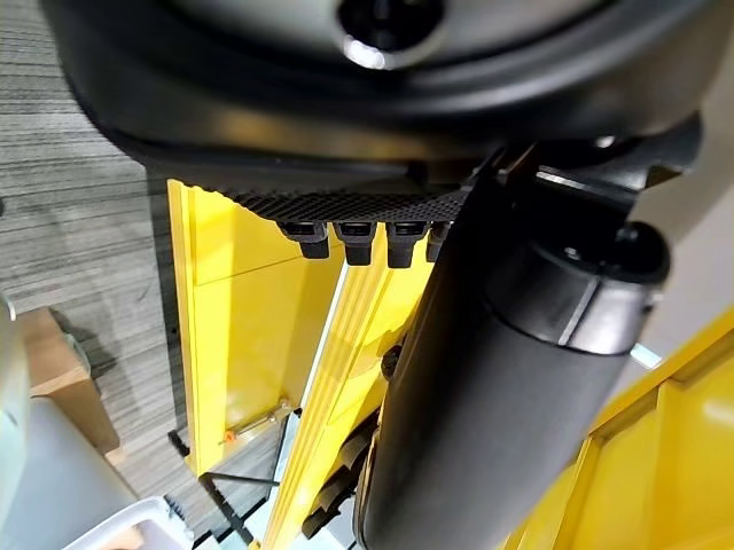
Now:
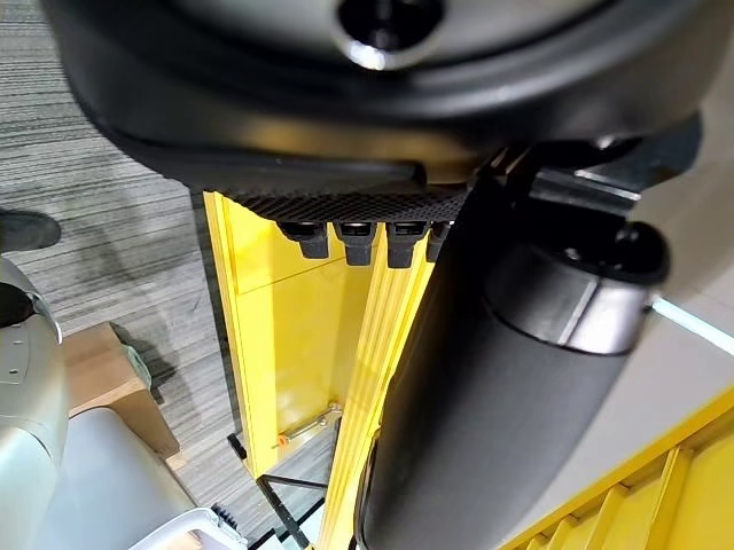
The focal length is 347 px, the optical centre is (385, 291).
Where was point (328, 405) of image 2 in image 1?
[278, 401]
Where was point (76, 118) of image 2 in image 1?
[32, 92]
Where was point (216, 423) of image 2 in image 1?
[156, 419]
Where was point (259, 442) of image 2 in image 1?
[205, 438]
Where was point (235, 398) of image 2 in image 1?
[181, 392]
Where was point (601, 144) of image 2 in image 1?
on the gripper
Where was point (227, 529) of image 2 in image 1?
[177, 522]
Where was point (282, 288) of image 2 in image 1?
[241, 281]
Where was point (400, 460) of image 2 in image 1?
on the gripper
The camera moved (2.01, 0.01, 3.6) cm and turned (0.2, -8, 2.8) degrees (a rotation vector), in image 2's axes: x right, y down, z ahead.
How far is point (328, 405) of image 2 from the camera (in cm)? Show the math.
In image 1: (278, 401)
Lens distortion: small
Corrected for the turn = (278, 401) rotated by (-0.2, 8, -2.8) degrees = (334, 403)
Disparity in x = 334 − 328 = 6 px, too small to triangulate
Depth by eye ≈ 123.4 cm
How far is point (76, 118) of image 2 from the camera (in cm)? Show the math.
In image 1: (32, 92)
Lens distortion: too large to triangulate
Depth by eye ≈ 54.6 cm
